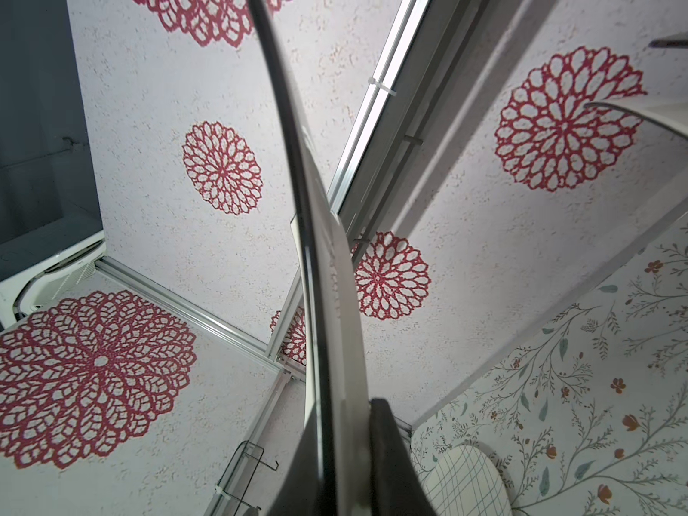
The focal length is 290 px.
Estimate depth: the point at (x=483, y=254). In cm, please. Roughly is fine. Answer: 50
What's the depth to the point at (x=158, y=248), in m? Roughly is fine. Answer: 0.73
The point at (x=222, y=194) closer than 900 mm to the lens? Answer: Yes.
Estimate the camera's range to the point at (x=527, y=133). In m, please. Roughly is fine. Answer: 0.40
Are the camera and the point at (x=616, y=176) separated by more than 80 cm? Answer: No.
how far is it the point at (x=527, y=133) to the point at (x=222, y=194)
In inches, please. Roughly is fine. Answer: 21
